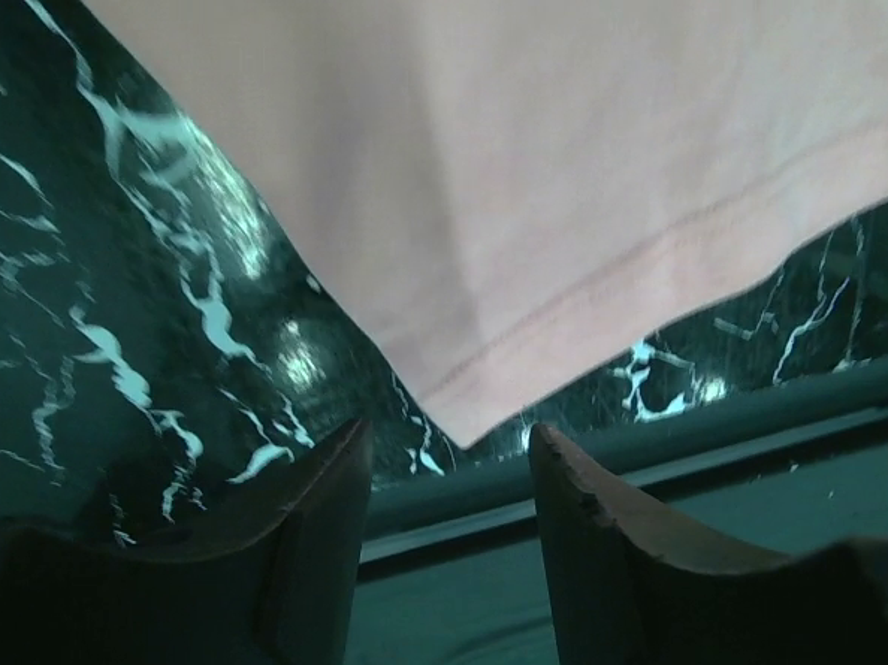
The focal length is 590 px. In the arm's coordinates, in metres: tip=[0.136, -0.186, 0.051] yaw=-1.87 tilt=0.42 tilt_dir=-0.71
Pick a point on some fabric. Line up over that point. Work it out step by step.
Fabric: at (518, 183)
Where the gripper would land: (429, 361)
Offset right in the picture ~ 0.026 m
Offset up in the picture ~ 0.056 m
Picture right, in the arm's axes = (cos(yaw), sin(yaw)) = (cos(-1.87), sin(-1.87)) = (-0.295, -0.956)
Picture up, in the arm's axes = (-sin(yaw), cos(yaw)) = (0.956, -0.295)
Move = offset right * picture right + offset up * picture up = 0.026 * (-0.295, -0.956) + 0.056 * (0.956, -0.295) = (0.046, -0.041) m
Goal = tip + move = (0.136, -0.186) + (0.046, -0.041) = (0.182, -0.227) m
Distance to move = sqrt(0.046**2 + (-0.041)**2) = 0.062 m
Lined up before moving (within 0.02 m)? 0.062 >= 0.02, so no
